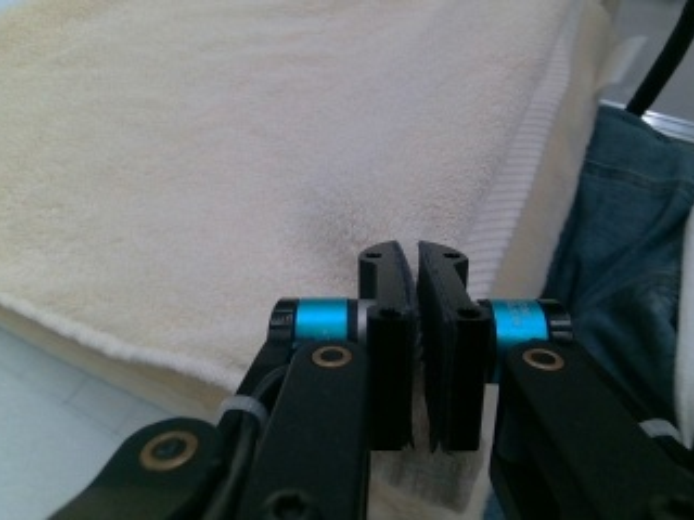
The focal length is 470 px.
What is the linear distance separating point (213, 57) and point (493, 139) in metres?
0.168

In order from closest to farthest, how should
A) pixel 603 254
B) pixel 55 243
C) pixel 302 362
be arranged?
pixel 302 362
pixel 55 243
pixel 603 254

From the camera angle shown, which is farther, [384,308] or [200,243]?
[200,243]

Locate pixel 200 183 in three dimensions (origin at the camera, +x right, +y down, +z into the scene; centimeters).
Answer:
(-6.7, -3.6, 21.9)

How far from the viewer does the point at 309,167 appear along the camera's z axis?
21.6 centimetres

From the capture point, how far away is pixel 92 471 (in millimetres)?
155

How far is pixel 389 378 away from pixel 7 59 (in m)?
0.304

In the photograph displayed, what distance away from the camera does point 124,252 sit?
7.81 inches

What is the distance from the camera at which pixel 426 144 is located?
204 mm

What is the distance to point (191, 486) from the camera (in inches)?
2.00

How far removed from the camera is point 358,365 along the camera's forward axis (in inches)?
2.73

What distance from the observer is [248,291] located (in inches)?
7.24

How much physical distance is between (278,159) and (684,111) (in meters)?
1.339

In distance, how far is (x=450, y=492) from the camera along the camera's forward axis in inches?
3.62

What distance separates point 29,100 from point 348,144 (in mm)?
175

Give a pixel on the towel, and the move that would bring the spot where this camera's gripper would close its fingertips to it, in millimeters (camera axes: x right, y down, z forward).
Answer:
(230, 141), offset (-70, -65, 119)

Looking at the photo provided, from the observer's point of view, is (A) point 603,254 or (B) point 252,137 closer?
(B) point 252,137

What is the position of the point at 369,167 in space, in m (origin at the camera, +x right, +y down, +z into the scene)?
(0.010, -0.040, 0.206)
